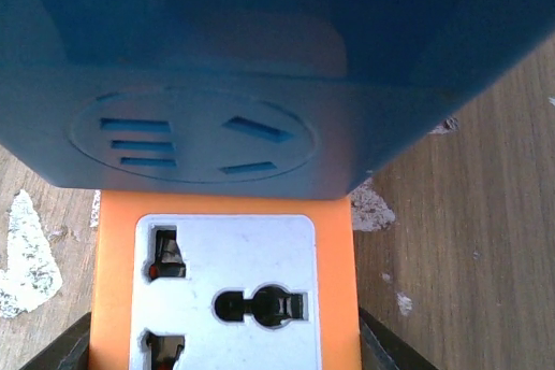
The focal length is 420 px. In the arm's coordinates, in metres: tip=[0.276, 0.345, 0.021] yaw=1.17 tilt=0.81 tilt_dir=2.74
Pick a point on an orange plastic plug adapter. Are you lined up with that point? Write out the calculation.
Orange plastic plug adapter: pixel (111, 359)
Spot straight below the gripper: (223, 334)
Error right in the image ≈ -0.020 m
Error up in the image ≈ -0.005 m
Image right, in the arm's axes = (cos(yaw), sin(yaw)) = (cos(1.17), sin(1.17)) = (0.390, 0.921)
Image up, in the arm's axes = (-sin(yaw), cos(yaw)) = (-0.921, 0.390)
Move = error right × image right + error up × image up = -0.020 × (0.390, 0.921) + (-0.005) × (-0.921, 0.390) = (-0.003, -0.020) m
Target = tip + move = (0.276, 0.345) + (-0.003, -0.020) = (0.273, 0.325) m
Length of the move = √((-0.003)² + (-0.020)²) = 0.02022 m
Lined up (within 0.02 m)? 0.02022 ≥ 0.02, so no
